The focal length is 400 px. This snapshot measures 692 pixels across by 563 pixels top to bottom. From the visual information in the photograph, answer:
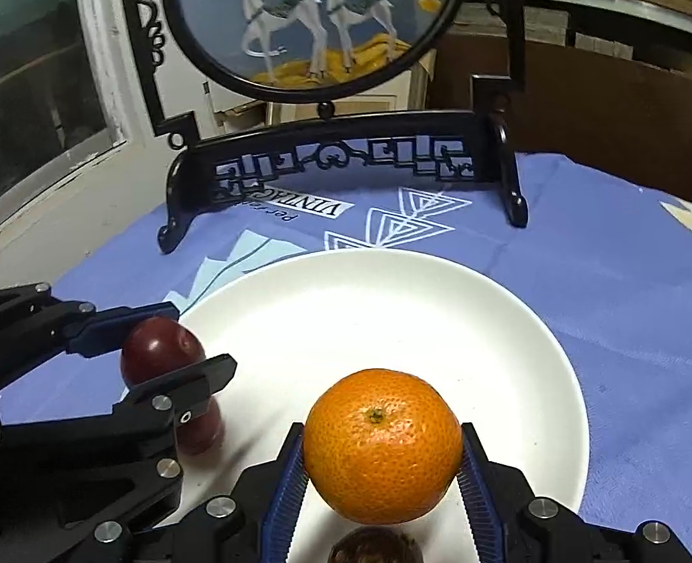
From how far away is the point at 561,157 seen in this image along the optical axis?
465mm

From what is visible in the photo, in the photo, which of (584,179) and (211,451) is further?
(584,179)

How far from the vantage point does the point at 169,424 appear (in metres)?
0.111

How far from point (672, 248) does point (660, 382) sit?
0.630ft

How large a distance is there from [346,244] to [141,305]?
0.202 metres

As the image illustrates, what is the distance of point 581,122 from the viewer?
83.2 cm

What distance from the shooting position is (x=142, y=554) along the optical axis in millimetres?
59

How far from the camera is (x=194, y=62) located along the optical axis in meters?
0.355

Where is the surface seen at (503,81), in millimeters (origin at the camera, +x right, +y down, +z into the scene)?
(149, -205, 335)

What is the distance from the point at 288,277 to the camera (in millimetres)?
279

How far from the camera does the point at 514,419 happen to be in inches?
7.12

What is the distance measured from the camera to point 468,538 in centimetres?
14.2

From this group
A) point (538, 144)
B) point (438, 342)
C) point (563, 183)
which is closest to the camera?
point (438, 342)

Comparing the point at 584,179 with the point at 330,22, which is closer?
the point at 330,22

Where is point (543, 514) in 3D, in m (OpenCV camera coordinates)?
(0.039, 0.045, 0.061)

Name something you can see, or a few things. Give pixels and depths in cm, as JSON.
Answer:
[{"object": "black carved stand", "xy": [344, 159], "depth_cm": 41.7}, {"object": "white plate", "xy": [382, 307], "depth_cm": 26.4}, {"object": "dark red apple", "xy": [161, 349], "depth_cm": 14.5}]

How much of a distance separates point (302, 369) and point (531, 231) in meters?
0.246

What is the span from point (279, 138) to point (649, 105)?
0.888 m
